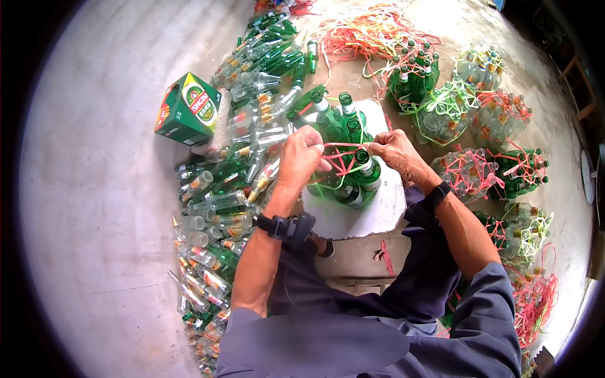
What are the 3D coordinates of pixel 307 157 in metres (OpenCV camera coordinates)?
(-0.013, -0.050, 0.306)

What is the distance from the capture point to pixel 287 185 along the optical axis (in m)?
0.297

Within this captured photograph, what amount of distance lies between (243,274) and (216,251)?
0.585m

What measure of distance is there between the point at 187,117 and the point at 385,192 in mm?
887

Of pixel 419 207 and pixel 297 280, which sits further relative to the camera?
pixel 297 280

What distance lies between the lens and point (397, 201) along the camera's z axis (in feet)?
1.835

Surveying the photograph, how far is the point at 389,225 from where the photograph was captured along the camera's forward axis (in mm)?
559

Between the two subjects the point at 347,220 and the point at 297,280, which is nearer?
the point at 297,280

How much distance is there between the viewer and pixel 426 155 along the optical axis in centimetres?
76.5

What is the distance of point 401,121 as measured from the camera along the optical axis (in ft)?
2.552

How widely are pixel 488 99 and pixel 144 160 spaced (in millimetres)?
1585

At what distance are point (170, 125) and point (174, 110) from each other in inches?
2.92

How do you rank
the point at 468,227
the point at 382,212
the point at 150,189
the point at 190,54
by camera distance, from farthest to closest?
the point at 190,54 → the point at 150,189 → the point at 382,212 → the point at 468,227

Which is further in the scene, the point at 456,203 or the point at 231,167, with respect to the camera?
the point at 231,167

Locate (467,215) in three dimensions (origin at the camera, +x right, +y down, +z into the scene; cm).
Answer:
(24.9, 4.3, 24.6)

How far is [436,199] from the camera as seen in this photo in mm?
283

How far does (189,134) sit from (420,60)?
3.626 feet

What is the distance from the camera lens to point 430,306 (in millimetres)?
309

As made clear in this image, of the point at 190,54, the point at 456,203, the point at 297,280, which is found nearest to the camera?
the point at 456,203

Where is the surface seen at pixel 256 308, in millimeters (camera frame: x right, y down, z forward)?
(-103, 205, 279)

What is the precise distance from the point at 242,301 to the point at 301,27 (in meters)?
1.613

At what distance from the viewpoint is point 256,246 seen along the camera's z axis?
0.293 m

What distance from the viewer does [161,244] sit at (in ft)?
2.573
